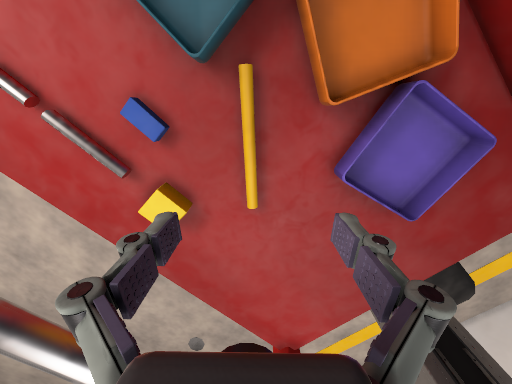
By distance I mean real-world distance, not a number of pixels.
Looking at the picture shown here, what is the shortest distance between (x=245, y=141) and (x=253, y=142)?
0.01 m

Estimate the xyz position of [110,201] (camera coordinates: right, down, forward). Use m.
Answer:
(-0.224, 0.015, 0.302)

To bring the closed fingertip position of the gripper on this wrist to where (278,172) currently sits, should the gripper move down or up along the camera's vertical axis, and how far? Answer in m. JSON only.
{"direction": "up", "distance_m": 0.051}

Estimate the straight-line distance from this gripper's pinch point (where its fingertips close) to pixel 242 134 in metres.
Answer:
0.16

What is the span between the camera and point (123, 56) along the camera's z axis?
0.744 ft

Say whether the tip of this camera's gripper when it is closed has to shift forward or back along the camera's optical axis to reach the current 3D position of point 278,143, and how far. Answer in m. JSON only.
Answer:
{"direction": "forward", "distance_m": 0.126}

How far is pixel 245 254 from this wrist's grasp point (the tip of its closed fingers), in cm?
21.9

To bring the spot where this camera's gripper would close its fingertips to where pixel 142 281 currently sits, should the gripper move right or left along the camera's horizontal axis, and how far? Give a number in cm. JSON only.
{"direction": "left", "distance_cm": 5.5}

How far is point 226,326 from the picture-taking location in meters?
1.70

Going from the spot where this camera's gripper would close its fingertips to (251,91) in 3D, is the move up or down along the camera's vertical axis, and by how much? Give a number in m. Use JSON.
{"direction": "up", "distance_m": 0.140}

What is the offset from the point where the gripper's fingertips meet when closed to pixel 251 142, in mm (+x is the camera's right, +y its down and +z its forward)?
(-6, -86, 111)

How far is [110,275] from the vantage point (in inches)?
3.35

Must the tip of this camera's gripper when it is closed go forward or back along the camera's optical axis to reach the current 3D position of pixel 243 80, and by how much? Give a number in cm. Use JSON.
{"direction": "forward", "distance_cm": 8.3}

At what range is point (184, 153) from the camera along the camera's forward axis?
271 mm

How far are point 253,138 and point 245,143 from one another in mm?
12

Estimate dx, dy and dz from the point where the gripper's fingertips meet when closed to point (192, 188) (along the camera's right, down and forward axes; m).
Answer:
(-0.094, -0.029, 0.153)

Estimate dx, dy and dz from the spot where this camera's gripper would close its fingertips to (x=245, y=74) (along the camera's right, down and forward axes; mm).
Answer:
(-12, -155, 81)

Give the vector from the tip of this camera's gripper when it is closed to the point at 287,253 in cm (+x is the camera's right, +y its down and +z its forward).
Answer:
(5.4, 8.2, 19.9)

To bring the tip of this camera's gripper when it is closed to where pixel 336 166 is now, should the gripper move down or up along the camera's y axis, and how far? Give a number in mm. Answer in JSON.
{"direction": "up", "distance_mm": 58}

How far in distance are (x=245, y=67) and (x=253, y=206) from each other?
0.566 feet
